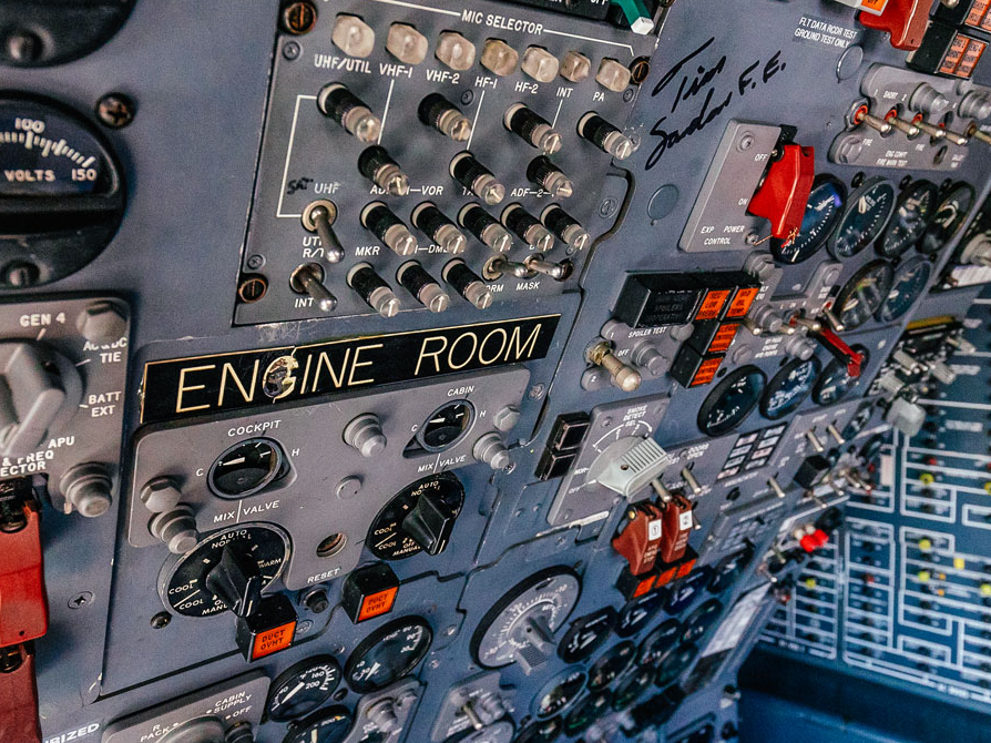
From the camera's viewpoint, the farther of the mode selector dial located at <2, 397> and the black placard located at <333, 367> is the black placard.
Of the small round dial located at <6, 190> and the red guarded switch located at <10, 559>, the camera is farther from the red guarded switch.
